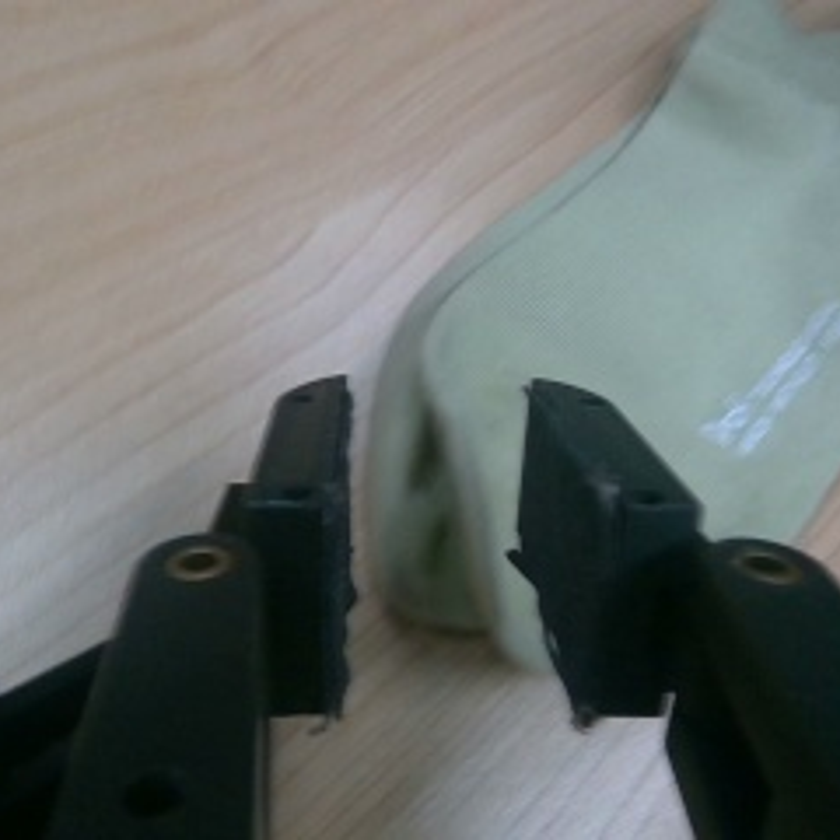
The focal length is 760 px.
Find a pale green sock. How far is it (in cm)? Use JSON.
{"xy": [719, 278], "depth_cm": 17.0}
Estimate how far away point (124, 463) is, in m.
0.139
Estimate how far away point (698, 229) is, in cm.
17.5
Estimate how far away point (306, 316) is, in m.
0.157
